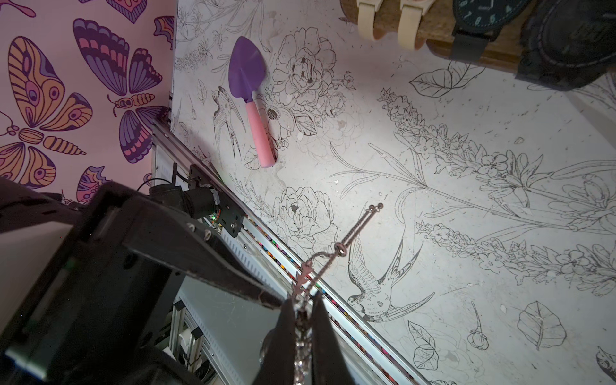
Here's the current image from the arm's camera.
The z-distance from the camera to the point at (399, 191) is 26.9 centimetres.
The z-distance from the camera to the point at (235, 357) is 60.8 centimetres.
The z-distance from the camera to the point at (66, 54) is 43.7 centimetres.
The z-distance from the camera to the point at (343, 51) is 27.5 centimetres.
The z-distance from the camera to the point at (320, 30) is 28.7 centimetres.
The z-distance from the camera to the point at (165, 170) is 63.9 centimetres.
